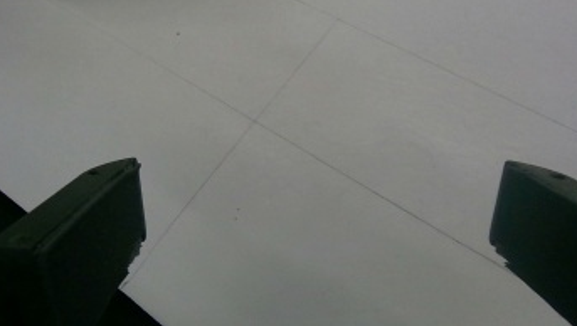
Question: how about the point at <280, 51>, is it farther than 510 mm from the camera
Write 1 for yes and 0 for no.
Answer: 0

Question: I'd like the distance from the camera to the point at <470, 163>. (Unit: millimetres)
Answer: Approximately 197 mm.

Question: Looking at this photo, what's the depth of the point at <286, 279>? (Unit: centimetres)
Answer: Somewhere near 17.4 cm.

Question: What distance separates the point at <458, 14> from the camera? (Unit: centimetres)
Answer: 24.0 cm.

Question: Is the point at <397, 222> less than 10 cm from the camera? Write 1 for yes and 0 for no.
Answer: 0

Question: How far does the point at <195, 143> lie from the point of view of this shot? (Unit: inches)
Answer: I'd say 8.0 in.

